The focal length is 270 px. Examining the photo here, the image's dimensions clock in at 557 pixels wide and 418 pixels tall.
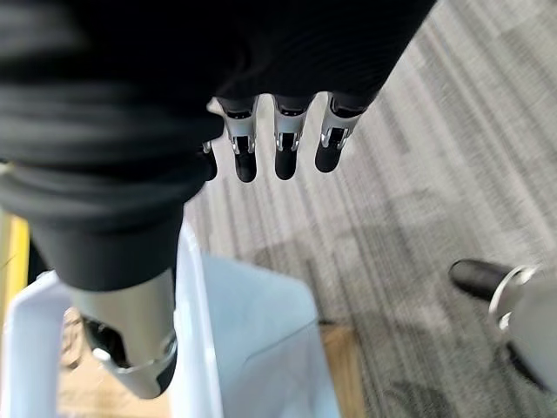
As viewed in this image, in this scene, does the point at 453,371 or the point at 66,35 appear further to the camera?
the point at 453,371

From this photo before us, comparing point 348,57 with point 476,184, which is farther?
point 476,184

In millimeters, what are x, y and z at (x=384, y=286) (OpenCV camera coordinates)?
(246, 132, 570)

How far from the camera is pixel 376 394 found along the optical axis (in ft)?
1.787

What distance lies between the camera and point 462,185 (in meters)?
0.542

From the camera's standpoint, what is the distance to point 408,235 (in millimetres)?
567

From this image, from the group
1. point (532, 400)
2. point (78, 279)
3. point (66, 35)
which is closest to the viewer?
point (66, 35)

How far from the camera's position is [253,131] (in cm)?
15.6

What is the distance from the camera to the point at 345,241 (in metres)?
0.621

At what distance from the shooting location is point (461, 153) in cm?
55.3

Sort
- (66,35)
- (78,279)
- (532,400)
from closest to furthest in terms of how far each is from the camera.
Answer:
(66,35) < (78,279) < (532,400)

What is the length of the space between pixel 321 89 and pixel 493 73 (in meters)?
0.700

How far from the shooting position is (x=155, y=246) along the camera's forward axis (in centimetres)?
6.2

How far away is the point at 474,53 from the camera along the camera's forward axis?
1.889 ft

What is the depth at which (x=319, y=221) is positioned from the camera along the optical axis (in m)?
0.659

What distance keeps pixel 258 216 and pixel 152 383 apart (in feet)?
2.194

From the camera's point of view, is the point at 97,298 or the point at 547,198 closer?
the point at 97,298

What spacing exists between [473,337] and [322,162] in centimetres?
52.5

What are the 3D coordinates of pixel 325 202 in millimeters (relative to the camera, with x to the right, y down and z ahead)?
(144, -48, 661)

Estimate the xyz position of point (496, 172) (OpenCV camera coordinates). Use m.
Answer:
(0.438, -0.094, 0.522)

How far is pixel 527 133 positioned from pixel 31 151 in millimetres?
721

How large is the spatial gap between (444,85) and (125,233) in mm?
737

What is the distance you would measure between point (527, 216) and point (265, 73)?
2.066 ft
